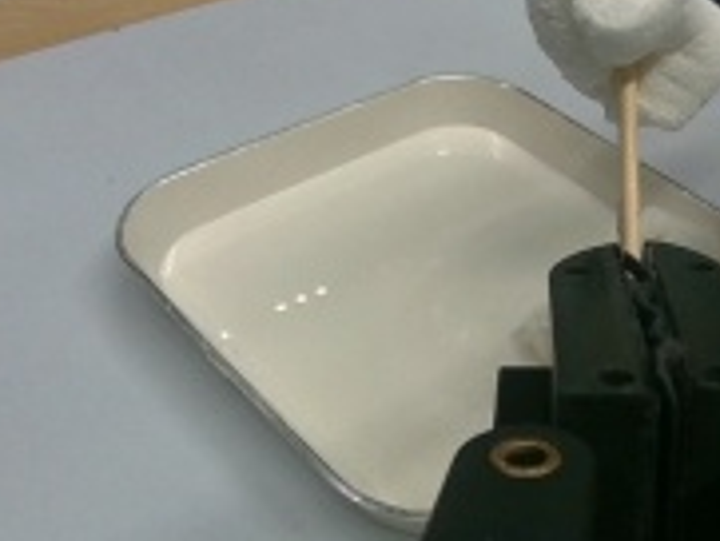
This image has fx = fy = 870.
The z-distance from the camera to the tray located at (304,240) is 28 centimeters.
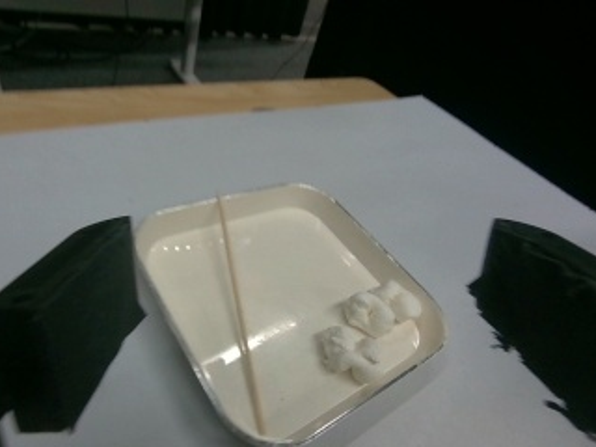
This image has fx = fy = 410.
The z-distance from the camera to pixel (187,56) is 167 centimeters.
